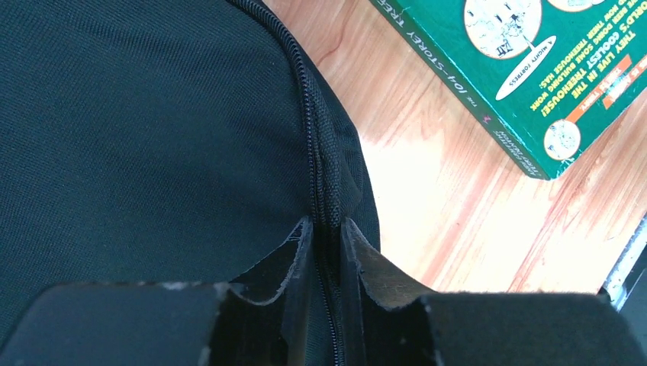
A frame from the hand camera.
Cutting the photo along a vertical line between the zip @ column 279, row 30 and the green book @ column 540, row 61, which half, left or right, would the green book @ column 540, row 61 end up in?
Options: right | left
right
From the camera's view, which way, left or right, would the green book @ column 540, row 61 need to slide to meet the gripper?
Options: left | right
left
